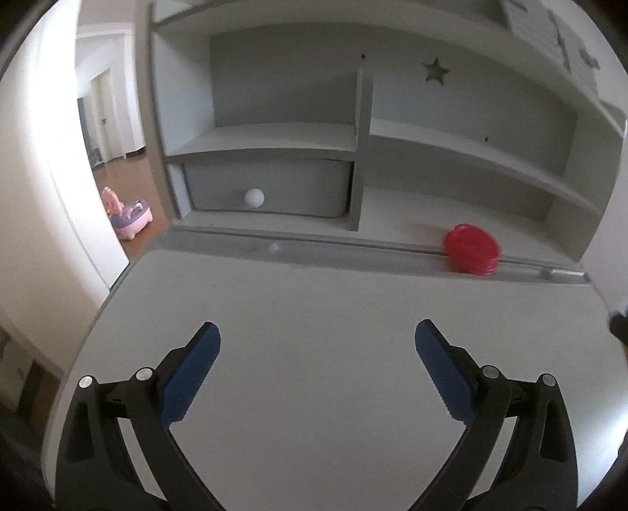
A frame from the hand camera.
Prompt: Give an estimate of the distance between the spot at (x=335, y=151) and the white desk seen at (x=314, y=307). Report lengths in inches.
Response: 6.3 in

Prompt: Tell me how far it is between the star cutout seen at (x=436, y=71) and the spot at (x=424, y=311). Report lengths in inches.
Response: 13.6 in

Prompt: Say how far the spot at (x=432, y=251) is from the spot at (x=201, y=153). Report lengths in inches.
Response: 12.3 in

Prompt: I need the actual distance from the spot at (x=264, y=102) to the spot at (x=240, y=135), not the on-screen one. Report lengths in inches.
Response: 3.1 in

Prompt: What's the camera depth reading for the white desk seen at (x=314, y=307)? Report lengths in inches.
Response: 8.5 in

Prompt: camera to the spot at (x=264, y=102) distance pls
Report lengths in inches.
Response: 12.9 in

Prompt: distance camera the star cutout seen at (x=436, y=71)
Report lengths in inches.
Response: 10.1 in

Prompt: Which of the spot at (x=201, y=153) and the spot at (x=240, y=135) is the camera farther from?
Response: the spot at (x=240, y=135)

